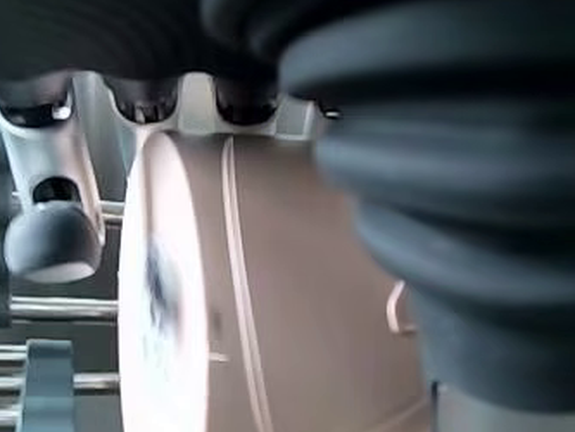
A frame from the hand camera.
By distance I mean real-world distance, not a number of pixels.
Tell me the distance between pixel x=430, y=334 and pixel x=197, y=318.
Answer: ~3.7 centimetres
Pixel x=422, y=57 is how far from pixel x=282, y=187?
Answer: ~4.3 centimetres
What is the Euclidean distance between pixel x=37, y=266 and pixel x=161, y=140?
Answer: ~4.0 centimetres
